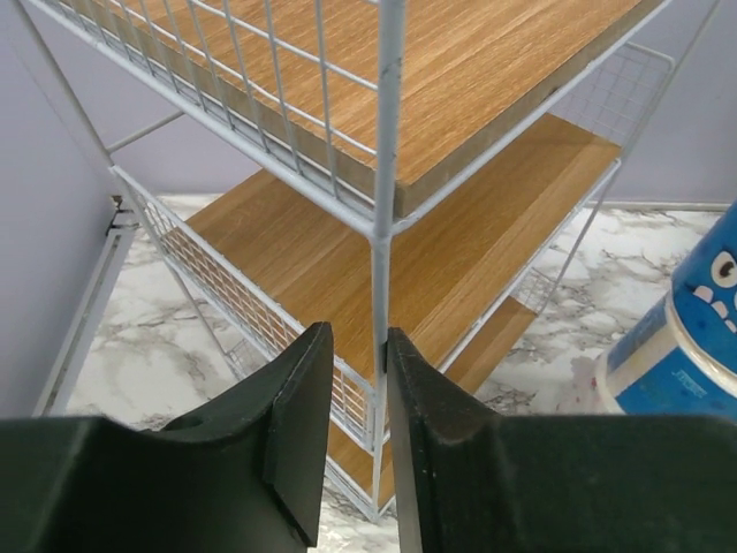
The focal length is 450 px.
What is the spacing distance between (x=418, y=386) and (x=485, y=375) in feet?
1.405

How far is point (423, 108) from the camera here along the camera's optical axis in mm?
147

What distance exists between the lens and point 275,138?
0.150 m

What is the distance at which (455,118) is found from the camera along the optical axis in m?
0.143

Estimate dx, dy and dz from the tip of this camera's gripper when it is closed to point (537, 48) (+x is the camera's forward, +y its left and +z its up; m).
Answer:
(0.015, -0.067, 0.104)

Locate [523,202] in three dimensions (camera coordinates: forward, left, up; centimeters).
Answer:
(30.3, -10.2, 5.4)

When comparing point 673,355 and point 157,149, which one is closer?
point 673,355

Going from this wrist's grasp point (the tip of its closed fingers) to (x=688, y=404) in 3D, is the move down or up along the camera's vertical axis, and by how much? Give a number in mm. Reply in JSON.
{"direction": "down", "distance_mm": 67}

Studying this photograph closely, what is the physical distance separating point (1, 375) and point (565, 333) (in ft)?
2.061

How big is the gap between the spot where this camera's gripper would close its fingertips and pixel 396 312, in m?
0.110

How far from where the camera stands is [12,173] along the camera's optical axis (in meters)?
0.485

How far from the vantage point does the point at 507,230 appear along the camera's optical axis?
0.288m

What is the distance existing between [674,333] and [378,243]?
27.5cm

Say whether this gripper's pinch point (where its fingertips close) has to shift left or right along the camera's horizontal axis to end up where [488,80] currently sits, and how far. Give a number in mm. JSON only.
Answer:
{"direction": "right", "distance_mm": 47}

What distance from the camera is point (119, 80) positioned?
531 millimetres

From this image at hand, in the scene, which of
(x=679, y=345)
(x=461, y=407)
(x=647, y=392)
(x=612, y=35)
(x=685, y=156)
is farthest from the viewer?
(x=685, y=156)

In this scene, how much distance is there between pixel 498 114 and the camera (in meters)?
0.143

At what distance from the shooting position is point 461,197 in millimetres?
306

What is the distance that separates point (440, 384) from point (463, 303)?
17.2 centimetres

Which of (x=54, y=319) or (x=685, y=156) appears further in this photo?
(x=685, y=156)

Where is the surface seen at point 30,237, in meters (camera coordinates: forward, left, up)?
(0.510, 0.390, 0.050)

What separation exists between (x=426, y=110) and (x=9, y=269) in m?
0.527

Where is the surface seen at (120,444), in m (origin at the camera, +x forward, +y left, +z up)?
(0.033, 0.018, -0.012)

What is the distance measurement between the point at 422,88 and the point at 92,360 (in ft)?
1.696

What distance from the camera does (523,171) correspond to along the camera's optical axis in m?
0.320

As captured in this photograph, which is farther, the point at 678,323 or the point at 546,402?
the point at 546,402

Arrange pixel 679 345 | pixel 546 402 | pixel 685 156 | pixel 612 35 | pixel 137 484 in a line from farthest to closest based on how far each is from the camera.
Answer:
1. pixel 685 156
2. pixel 546 402
3. pixel 679 345
4. pixel 612 35
5. pixel 137 484
